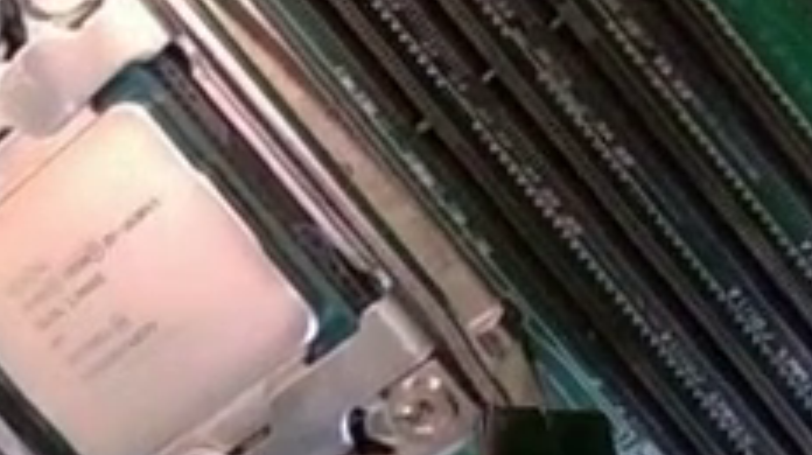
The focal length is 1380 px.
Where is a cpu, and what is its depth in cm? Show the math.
Pixel: (117, 292)
Opposite edges: (22, 176), (219, 412)
Apparent size = sqrt((219 - 22)^2 + (412 - 176)^2) = 307 px
True size: about 4.0 cm
Depth = focal length * true size / apparent size = 1380 * 4.0 / 307 = 18.0 cm
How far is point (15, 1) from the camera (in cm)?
17.3
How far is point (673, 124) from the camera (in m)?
0.16
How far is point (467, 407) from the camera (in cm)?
17.2
